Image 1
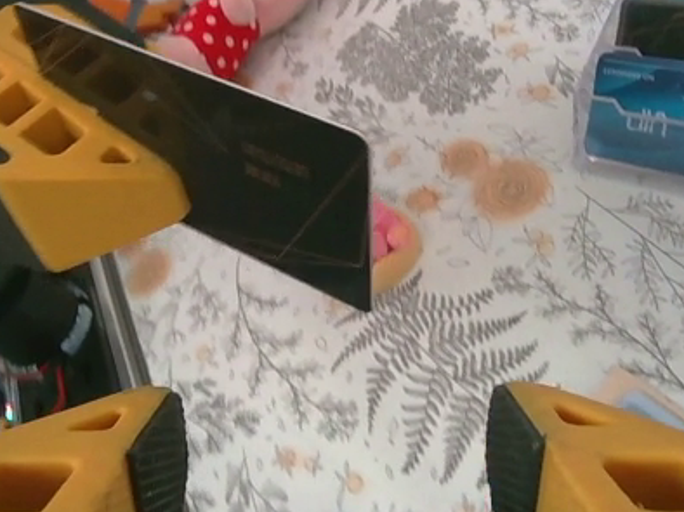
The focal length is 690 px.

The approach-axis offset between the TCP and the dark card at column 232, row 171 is 6cm.
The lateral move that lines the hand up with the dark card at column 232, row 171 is 2cm left.
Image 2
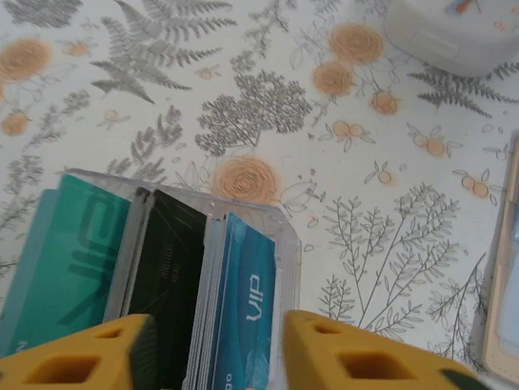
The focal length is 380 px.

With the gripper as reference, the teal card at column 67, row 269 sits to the left.
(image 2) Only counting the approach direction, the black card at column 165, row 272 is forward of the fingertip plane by 6cm.
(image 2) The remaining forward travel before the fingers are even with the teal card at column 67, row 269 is 5cm.
